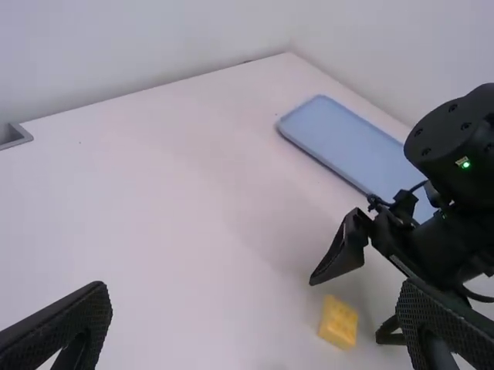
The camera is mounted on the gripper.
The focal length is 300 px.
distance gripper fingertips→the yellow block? 24.5cm
